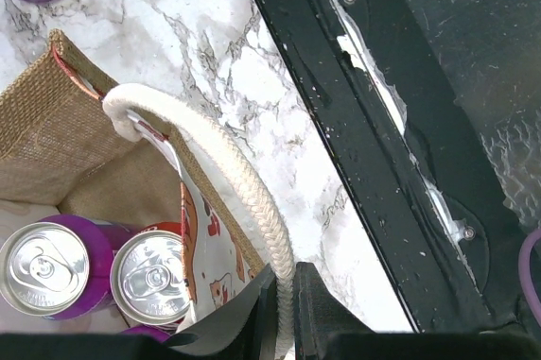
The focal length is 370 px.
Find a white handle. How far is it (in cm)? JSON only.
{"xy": [209, 135], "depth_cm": 11.8}
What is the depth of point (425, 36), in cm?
33.9
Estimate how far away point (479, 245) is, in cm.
32.6
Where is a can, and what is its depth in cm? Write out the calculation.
Position in the image: (55, 260)
Endpoints: (50, 319), (72, 215)
Span in pixels = sqrt((72 - 50)^2 + (319 - 215)^2) = 106 px
Physical span: about 6.1 cm
Depth = focal length * physical span / span in pixels = 370 * 6.1 / 106 = 21.3 cm
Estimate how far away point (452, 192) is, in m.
0.329
